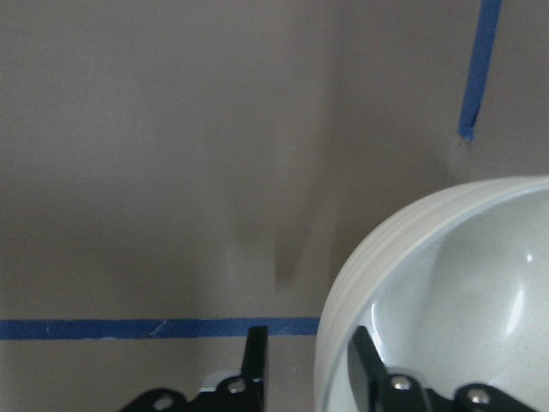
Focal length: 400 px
How far is the spot at (509, 29) from where the picture was taken? about 179mm
What's the z-distance of the spot at (198, 98) from the camera? about 165mm
How far does the spot at (473, 396) sit from the spot at (470, 87)? about 136mm
So how far is the spot at (232, 293) from the spot at (198, 98)? about 90mm
Depth-wise, how much farther is the spot at (232, 293) than the spot at (473, 396)? about 85mm
